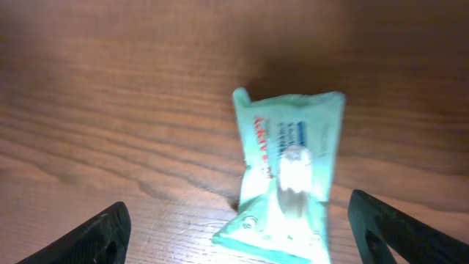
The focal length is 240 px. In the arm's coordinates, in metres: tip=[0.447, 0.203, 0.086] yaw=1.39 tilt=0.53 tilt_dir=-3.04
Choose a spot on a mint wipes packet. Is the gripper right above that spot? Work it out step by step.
Mint wipes packet: at (289, 124)
Where the gripper would land: (249, 190)
Error right in the image ≈ 0.027 m
Error up in the image ≈ 0.043 m
Image right, in the arm's axes = (cos(yaw), sin(yaw)) = (cos(1.39), sin(1.39)) = (0.180, 0.984)
Image up, in the arm's axes = (-sin(yaw), cos(yaw)) = (-0.984, 0.180)
Move = error right · image right + error up · image up = 0.027 · (0.180, 0.984) + 0.043 · (-0.984, 0.180) = (-0.037, 0.034) m
Goal = tip + move = (0.447, 0.203) + (-0.037, 0.034) = (0.410, 0.237) m
Length of the move = √((-0.037)² + 0.034²) = 0.050 m
Lined up (within 0.02 m)? 0.050 ≥ 0.02, so no
